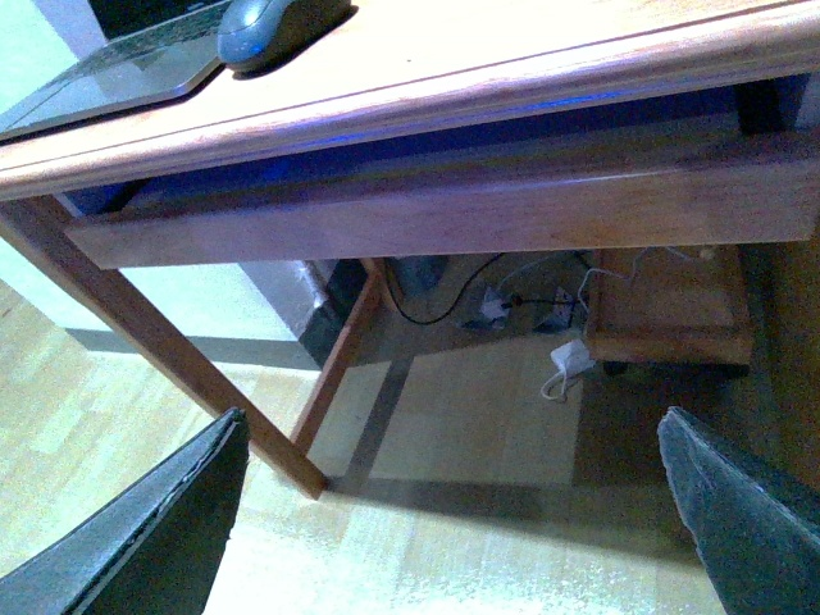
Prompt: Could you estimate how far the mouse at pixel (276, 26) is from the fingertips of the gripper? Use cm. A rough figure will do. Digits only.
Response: 29

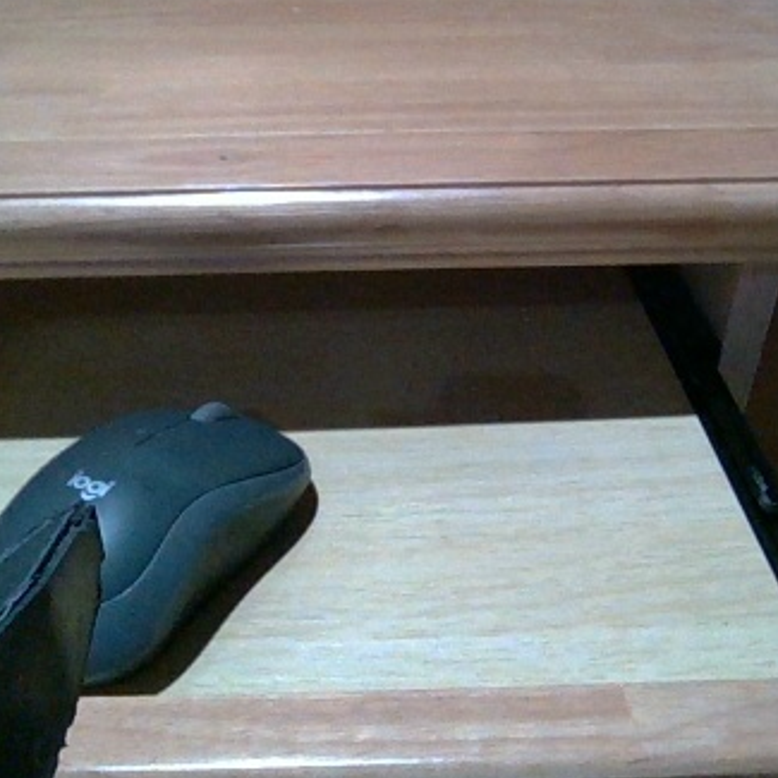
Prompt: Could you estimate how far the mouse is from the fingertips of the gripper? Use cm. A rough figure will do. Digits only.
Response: 14

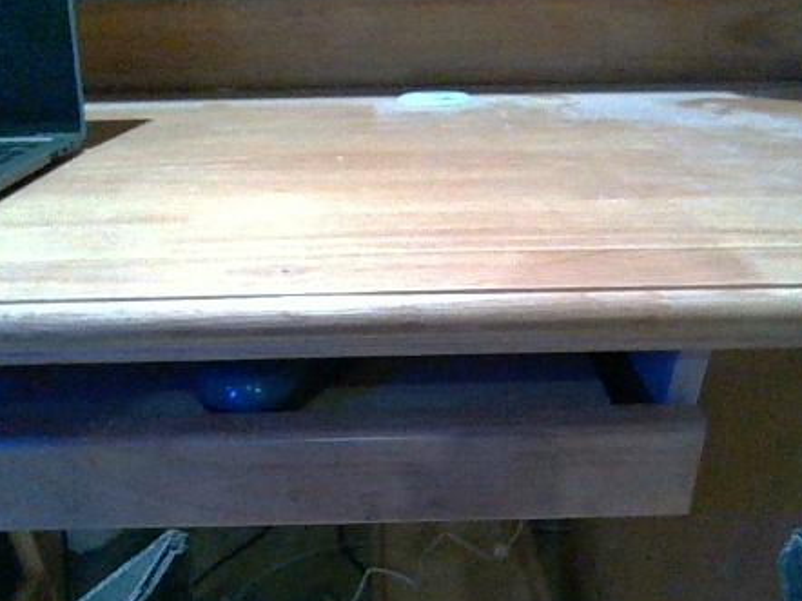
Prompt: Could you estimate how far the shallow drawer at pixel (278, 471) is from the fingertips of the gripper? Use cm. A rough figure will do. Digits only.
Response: 22

